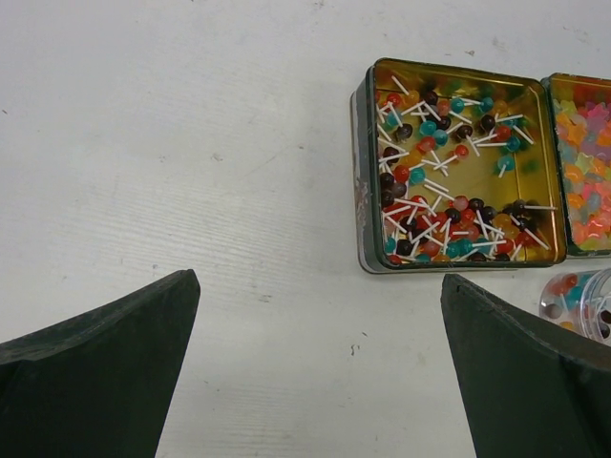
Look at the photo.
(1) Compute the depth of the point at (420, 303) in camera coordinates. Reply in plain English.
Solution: The point at (420, 303) is at a depth of 34.9 centimeters.
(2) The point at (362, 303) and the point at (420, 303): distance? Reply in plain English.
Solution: The direct distance between the point at (362, 303) and the point at (420, 303) works out to 5.3 centimeters.
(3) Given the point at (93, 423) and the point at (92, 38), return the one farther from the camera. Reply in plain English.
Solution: Of the point at (93, 423) and the point at (92, 38), the one with the larger depth is the point at (92, 38).
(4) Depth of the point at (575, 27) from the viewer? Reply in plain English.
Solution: By my estimate, the point at (575, 27) is 45.0 centimeters from the camera.
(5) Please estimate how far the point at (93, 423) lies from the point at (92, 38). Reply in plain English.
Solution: From the point at (93, 423) to the point at (92, 38) it is 33.4 centimeters.
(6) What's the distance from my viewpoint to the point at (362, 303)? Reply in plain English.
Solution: The point at (362, 303) appears at a camera distance of 33.9 centimeters.
